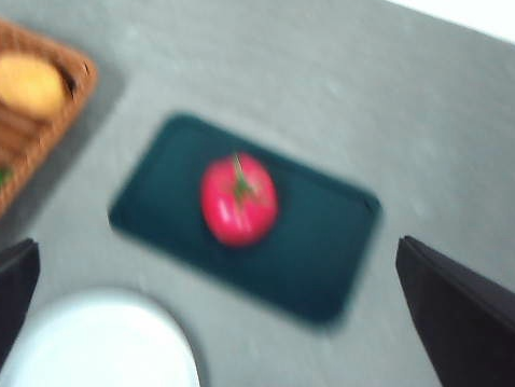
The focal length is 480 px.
What's the distance to the tray near column 328, row 251 from the camera position in centimeters? No need to be exact. Reply in plain English.
=> Maybe 51 centimeters.
How far from the tips of my gripper is the tomato near column 238, row 198 in centimeters? No need to be exact. Reply in plain English.
=> 34 centimeters away.
Relative to the gripper, how far over to the left or right is the tray near column 328, row 251 in centimeters? No need to be exact. Reply in plain English.
=> Approximately 11 centimeters right.
